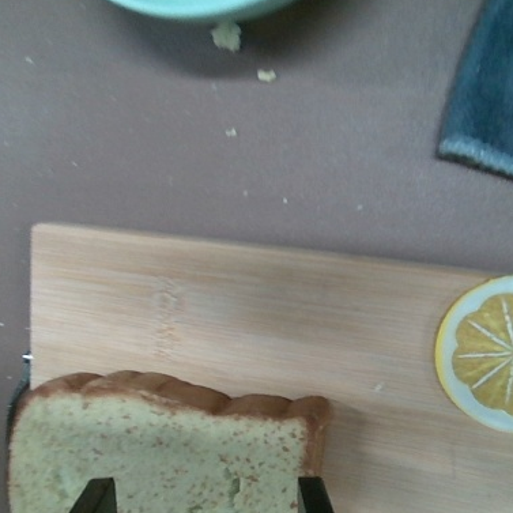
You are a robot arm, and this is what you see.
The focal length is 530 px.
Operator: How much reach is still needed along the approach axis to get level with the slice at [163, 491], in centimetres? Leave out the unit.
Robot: 5.8
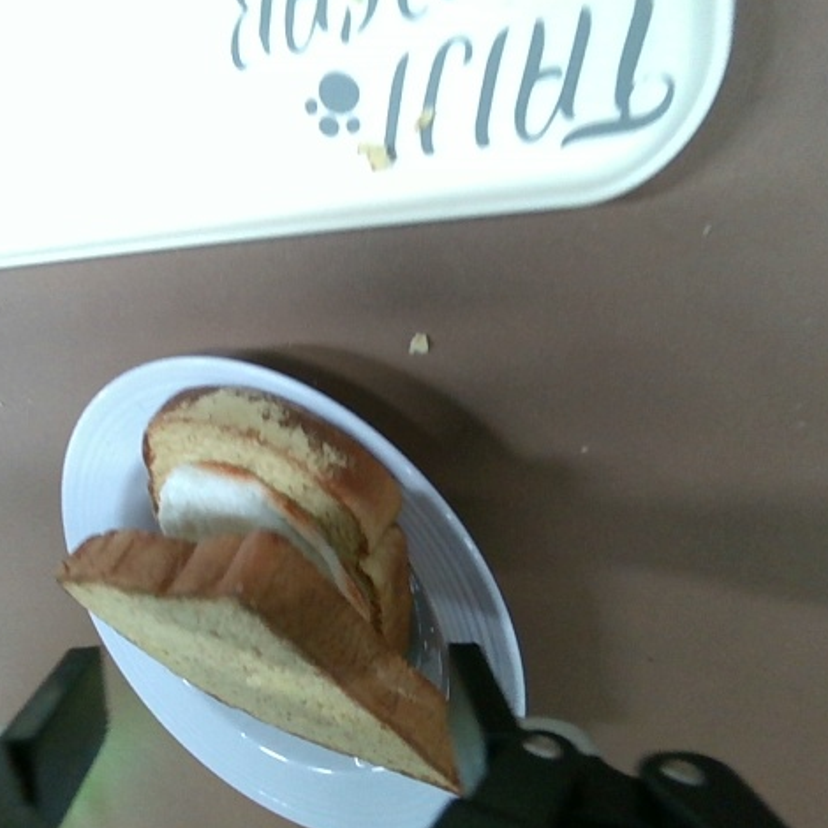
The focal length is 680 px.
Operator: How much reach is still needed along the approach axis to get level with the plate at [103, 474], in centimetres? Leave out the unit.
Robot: 13.6
